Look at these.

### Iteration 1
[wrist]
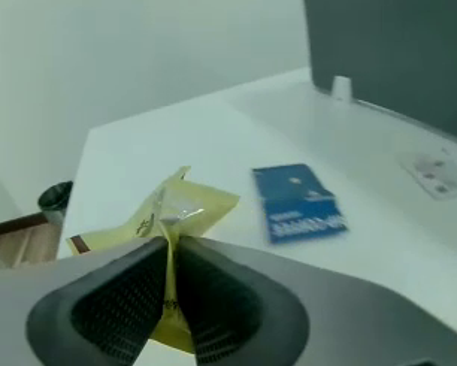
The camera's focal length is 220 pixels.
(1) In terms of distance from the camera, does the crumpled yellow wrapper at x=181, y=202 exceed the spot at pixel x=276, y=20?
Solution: No
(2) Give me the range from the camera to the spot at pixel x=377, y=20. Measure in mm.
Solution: Around 306 mm
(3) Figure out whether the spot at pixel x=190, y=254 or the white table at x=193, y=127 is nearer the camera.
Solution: The spot at pixel x=190, y=254
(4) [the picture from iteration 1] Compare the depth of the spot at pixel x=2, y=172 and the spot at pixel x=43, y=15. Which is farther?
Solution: The spot at pixel x=2, y=172
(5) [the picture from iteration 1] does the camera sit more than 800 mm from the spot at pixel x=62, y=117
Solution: Yes

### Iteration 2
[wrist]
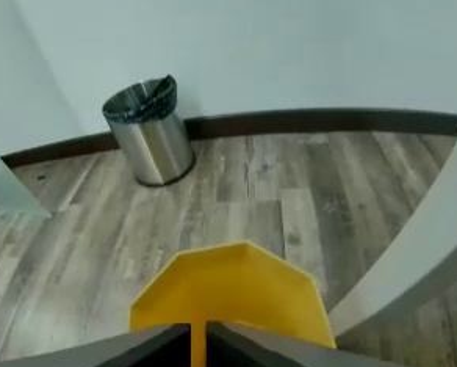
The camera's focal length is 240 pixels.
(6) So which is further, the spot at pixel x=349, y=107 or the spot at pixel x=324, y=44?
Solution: The spot at pixel x=349, y=107

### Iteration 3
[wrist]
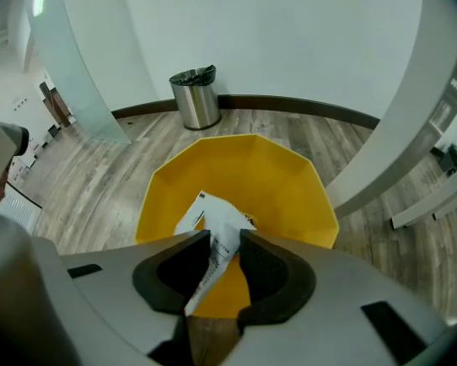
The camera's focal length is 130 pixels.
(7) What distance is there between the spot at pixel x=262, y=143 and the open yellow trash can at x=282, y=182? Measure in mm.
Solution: Around 73 mm
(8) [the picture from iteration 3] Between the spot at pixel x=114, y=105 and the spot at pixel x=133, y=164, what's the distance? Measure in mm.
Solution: Around 899 mm
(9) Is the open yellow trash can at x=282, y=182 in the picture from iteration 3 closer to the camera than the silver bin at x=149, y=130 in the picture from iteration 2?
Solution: Yes
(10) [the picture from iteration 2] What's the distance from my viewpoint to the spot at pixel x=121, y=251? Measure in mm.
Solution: Around 626 mm
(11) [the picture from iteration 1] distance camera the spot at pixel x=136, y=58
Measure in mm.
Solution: Around 1021 mm
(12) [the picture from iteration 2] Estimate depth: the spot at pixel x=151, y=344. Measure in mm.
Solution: Around 75 mm
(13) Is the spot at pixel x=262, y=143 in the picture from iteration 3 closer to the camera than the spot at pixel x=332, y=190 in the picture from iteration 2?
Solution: Yes
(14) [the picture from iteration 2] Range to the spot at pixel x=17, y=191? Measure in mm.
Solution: Around 661 mm
